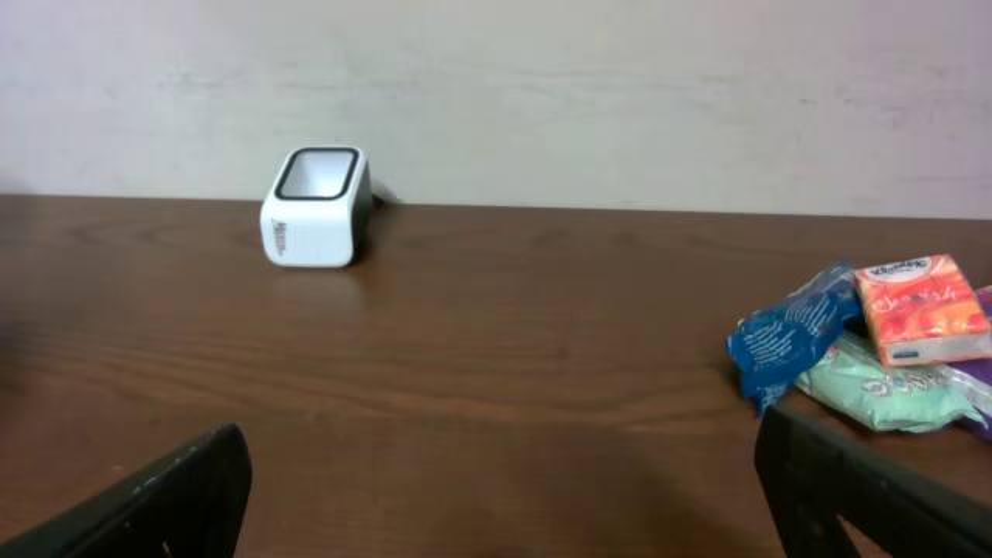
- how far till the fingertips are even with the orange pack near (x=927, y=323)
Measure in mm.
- In the gripper's forward direction, the gap from the tips to the orange pack near (x=927, y=323) measures 204 millimeters.
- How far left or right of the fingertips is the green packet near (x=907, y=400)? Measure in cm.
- Lining my fingers up with the green packet near (x=907, y=400) takes a sideways move of 24.6 centimeters to the right.
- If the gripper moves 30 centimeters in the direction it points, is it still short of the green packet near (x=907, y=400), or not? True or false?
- false
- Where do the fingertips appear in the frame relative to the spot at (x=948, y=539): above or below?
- The fingertips appear above the spot at (x=948, y=539) in the frame.
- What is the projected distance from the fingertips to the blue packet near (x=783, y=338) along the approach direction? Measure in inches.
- Looking down the gripper's axis, the fingertips are behind the blue packet near (x=783, y=338) by 7.9 inches.
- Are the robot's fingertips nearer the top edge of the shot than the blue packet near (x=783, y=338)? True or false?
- False.
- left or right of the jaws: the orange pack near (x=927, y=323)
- Aligning the TCP with the orange pack near (x=927, y=323) requires a shift to the right.
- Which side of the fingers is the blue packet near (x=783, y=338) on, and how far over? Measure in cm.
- To be in line with the blue packet near (x=783, y=338), the fingertips should slide 18.3 centimeters to the right.
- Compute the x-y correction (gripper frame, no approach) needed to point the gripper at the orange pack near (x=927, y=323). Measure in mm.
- The alignment correction needed for the orange pack near (x=927, y=323) in the gripper's own frame is 274 millimeters to the right and 86 millimeters down.
